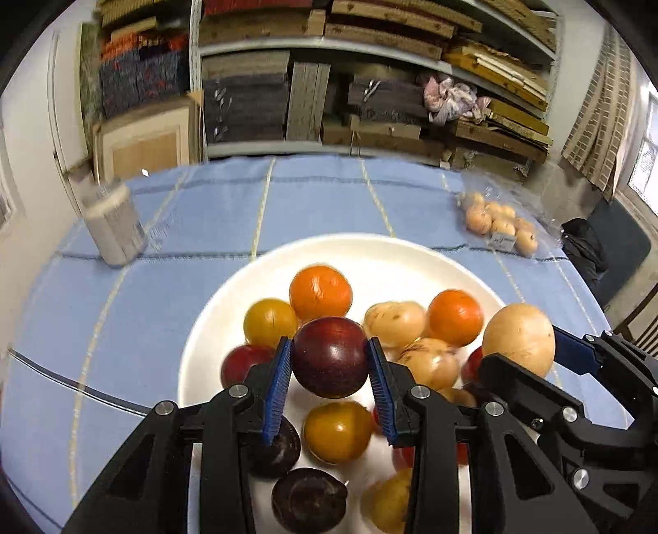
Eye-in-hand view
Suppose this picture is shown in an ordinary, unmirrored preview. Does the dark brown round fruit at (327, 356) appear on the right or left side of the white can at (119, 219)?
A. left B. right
B. right
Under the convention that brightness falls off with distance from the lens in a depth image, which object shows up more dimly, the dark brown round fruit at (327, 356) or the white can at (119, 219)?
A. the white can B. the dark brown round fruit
A. the white can
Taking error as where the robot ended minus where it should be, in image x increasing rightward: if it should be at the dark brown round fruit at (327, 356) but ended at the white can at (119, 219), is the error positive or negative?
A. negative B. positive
A. negative
